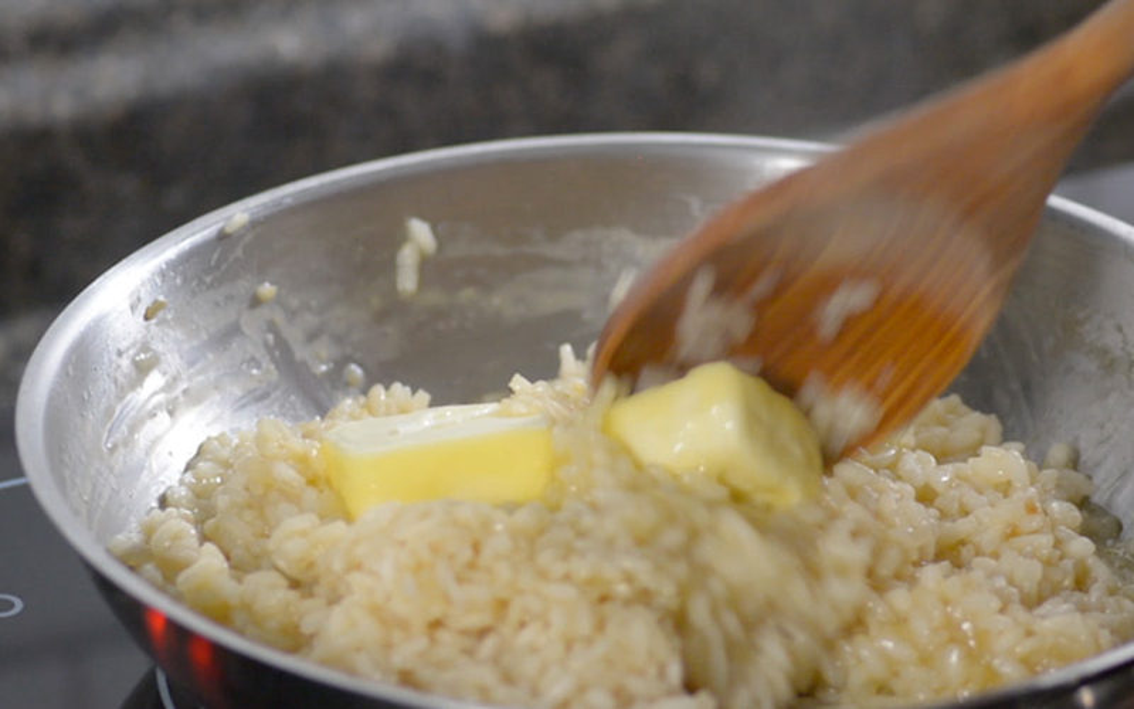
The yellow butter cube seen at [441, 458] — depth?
I'd estimate 34.3 cm.
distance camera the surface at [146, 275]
Estimated at 36.7 cm.
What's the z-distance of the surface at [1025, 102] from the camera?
32.9 cm or so.
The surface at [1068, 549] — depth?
Roughly 35.5 cm.
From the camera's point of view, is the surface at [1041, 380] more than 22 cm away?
Yes.
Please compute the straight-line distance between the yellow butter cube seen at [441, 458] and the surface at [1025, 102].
I get 11.2 cm.
